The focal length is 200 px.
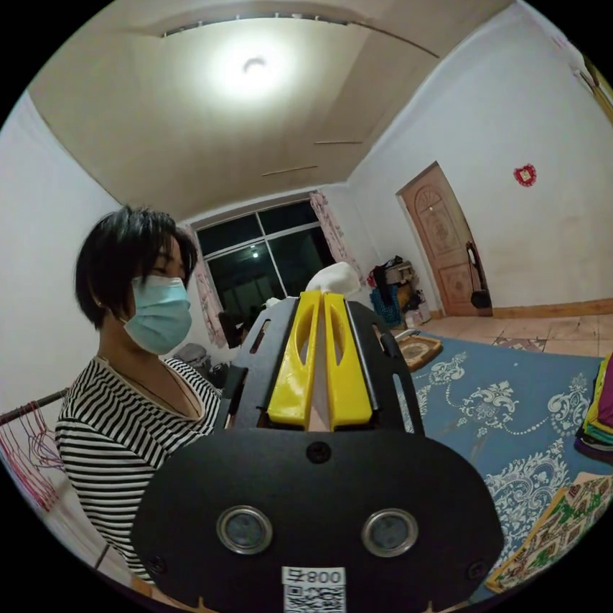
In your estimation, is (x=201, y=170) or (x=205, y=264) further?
(x=205, y=264)

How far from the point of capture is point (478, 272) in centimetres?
244.9

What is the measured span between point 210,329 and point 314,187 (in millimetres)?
4010

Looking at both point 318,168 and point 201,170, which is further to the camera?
point 318,168

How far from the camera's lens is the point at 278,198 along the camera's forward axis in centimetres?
422.5

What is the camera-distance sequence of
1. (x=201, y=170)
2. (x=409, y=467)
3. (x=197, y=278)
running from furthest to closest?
(x=197, y=278) > (x=201, y=170) > (x=409, y=467)

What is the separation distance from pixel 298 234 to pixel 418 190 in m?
2.808

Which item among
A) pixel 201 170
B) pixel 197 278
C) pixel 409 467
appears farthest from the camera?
pixel 197 278

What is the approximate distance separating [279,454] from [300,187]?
16.821 ft

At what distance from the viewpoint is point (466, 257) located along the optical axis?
2607 mm

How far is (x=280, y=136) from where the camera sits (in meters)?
2.520

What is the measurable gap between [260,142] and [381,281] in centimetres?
347.7

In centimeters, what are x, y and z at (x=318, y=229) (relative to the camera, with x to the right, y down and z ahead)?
(27.4, -187.4, 465.9)

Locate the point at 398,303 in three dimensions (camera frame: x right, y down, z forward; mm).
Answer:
(1843, -42, 3789)

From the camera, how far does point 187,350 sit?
3489 millimetres

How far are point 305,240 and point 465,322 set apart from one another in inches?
149.14

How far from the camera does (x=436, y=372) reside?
3.962 ft

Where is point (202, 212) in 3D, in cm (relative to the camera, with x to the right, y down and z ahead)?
(-230.0, -201.2, 380.1)

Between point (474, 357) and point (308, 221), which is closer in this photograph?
point (474, 357)

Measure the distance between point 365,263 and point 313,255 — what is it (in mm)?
1257

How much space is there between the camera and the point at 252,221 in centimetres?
436.5

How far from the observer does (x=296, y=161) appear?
3.303 meters

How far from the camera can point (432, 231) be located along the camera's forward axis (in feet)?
10.196
